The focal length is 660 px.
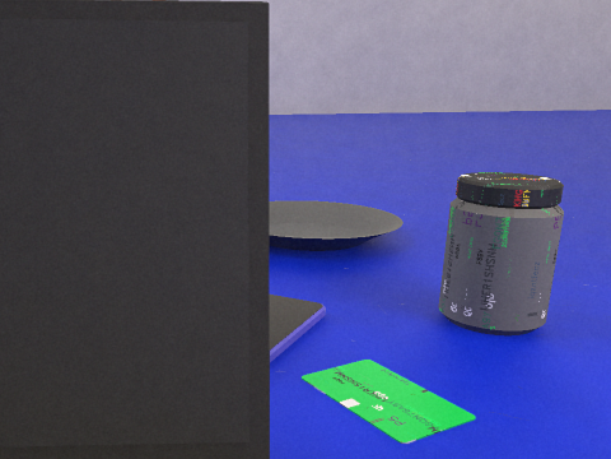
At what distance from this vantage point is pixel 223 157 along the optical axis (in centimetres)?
28.2

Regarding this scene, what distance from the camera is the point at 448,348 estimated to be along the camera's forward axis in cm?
45.0

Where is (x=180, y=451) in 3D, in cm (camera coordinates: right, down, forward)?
(-5.4, 9.6, 27.4)

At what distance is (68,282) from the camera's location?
0.27 meters

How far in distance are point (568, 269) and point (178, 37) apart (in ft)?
1.62

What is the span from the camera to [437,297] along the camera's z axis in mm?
555

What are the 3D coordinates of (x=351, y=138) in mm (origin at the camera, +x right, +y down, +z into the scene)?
(128, -257, 1944)

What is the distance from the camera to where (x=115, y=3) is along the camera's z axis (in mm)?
277

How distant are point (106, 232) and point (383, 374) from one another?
20.4 cm

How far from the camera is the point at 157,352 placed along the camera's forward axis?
274 mm

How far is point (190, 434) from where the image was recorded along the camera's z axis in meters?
0.28

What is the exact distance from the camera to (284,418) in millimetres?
342

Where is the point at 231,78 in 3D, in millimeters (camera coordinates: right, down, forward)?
(-32, -64, 284)

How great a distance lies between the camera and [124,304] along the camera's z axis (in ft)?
0.89
